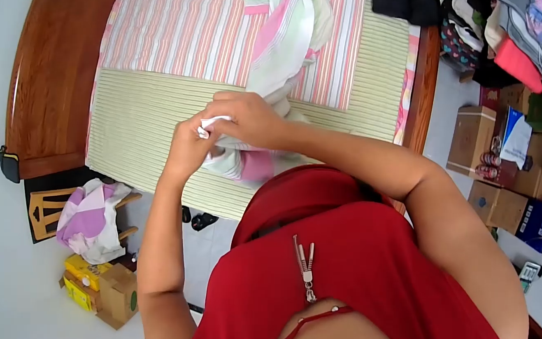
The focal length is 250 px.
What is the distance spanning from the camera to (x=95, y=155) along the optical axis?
1.510m

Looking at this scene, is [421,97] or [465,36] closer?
[465,36]

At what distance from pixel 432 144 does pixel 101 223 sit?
2504mm

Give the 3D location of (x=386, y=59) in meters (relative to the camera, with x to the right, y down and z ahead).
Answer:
(0.639, -0.601, 1.205)

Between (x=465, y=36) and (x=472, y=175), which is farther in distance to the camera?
(x=472, y=175)

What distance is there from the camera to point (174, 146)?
373 millimetres

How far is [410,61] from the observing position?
3.821 feet

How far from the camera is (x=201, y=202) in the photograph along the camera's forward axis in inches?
59.65

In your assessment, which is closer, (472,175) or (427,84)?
(427,84)

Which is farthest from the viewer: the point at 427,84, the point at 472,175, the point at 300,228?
the point at 472,175

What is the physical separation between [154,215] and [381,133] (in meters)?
1.242

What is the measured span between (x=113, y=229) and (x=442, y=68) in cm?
259.3

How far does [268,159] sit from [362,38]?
100.4cm

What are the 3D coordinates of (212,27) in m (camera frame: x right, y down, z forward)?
(-0.351, -0.824, 1.286)

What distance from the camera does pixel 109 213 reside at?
1482 millimetres

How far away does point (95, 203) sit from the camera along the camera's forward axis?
143.0cm

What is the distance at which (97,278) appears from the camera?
1420mm

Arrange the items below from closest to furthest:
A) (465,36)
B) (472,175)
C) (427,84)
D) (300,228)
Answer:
(300,228) < (465,36) < (427,84) < (472,175)

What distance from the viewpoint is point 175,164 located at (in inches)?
14.61

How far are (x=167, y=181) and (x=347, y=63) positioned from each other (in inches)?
46.52

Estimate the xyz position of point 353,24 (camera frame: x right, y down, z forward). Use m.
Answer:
(0.452, -0.792, 1.174)

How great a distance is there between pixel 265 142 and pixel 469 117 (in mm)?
1674

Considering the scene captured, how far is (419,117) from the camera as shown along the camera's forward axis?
1101mm
